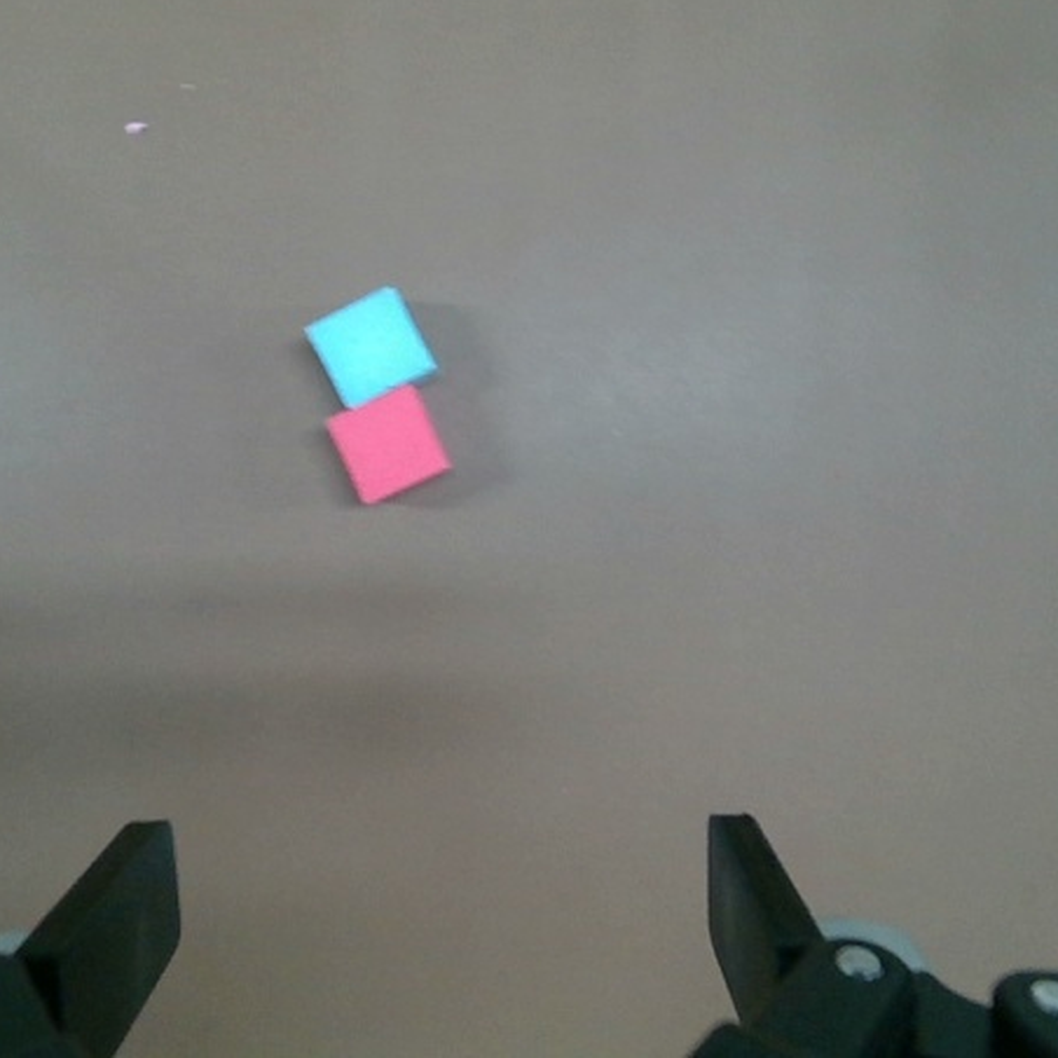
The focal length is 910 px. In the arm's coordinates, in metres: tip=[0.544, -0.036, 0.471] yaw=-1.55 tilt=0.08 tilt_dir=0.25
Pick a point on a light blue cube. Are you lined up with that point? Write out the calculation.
Light blue cube: pixel (371, 345)
Where the gripper would land: (495, 557)
Error right in the image ≈ -0.076 m
Error up in the image ≈ 0.142 m
Image right, in the arm's axes = (cos(yaw), sin(yaw)) = (cos(-1.55), sin(-1.55)) = (0.021, -1.000)
Image up, in the arm's axes = (-sin(yaw), cos(yaw)) = (1.000, 0.021)
Move = error right × image right + error up × image up = -0.076 × (0.021, -1.000) + 0.142 × (1.000, 0.021) = (0.140, 0.079) m
New position = tip + move = (0.544, -0.036) + (0.140, 0.079) = (0.684, 0.043) m
Length of the move = √(0.140² + 0.079²) = 0.161 m
Lined up (within 0.02 m)? 0.161 ≥ 0.02, so no
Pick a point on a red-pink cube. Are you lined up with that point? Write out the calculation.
Red-pink cube: pixel (387, 438)
Where the gripper would land: (495, 557)
Error right in the image ≈ -0.066 m
Error up in the image ≈ 0.082 m
Image right, in the arm's axes = (cos(yaw), sin(yaw)) = (cos(-1.55), sin(-1.55)) = (0.021, -1.000)
Image up, in the arm's axes = (-sin(yaw), cos(yaw)) = (1.000, 0.021)
Move = error right × image right + error up × image up = -0.066 × (0.021, -1.000) + 0.082 × (1.000, 0.021) = (0.081, 0.068) m
New position = tip + move = (0.544, -0.036) + (0.081, 0.068) = (0.625, 0.032) m
Length of the move = √(0.081² + 0.068²) = 0.106 m
Lined up (within 0.02 m)? 0.106 ≥ 0.02, so no
